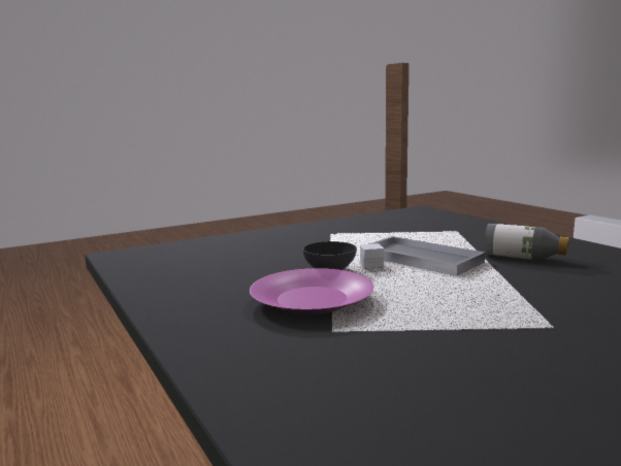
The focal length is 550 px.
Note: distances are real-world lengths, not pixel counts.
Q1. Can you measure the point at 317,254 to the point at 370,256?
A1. 3.6 inches.

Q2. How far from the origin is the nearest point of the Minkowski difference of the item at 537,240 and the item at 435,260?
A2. 0.9 inches.

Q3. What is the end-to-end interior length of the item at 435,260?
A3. 7.0 inches.

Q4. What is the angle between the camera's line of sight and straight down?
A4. 77 degrees.

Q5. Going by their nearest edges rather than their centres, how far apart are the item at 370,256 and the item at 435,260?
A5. 0.5 inches.

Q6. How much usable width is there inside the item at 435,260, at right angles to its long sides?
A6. 3.2 inches.

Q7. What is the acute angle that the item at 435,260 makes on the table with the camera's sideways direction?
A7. 44 degrees.

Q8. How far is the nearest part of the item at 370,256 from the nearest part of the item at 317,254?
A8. 0.5 inches.

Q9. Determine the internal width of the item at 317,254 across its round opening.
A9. 3.4 inches.

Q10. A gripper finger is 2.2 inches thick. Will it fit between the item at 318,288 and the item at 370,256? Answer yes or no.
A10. Yes.

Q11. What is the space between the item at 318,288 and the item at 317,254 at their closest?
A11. 0.6 inches.

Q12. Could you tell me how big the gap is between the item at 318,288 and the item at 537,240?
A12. 10.5 inches.

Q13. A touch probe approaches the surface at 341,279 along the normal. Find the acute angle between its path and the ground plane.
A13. 64 degrees.

